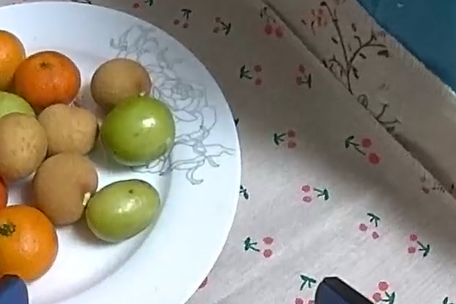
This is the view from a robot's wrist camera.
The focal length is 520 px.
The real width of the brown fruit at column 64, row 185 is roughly 1.0 inches.
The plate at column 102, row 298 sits 7.8 inches from the camera.
